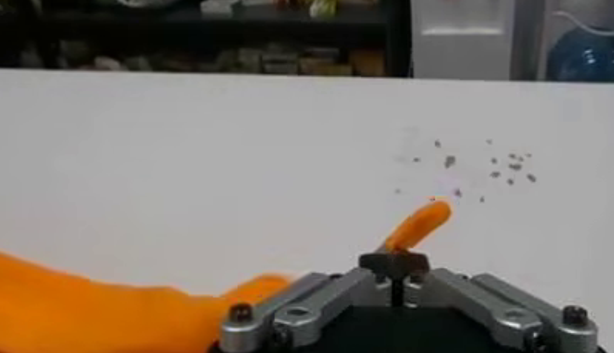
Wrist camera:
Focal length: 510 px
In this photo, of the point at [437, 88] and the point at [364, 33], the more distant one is the point at [364, 33].
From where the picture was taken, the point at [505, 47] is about 1423 mm away.
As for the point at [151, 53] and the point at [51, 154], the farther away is the point at [151, 53].
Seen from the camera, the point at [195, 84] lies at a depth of 630 mm.
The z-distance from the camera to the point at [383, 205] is 410 mm.
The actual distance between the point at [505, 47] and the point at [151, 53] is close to 1468 mm.
